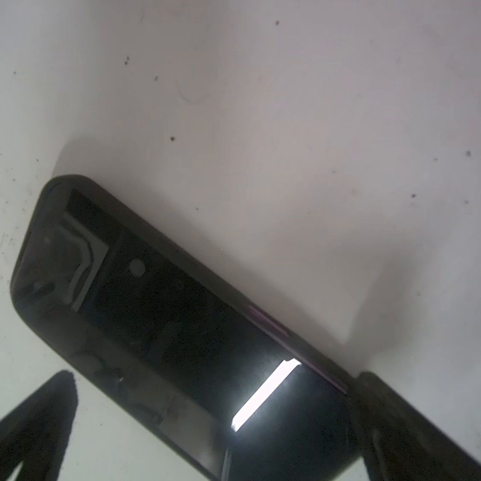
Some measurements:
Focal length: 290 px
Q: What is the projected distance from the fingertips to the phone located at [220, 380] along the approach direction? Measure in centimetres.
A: 1.3
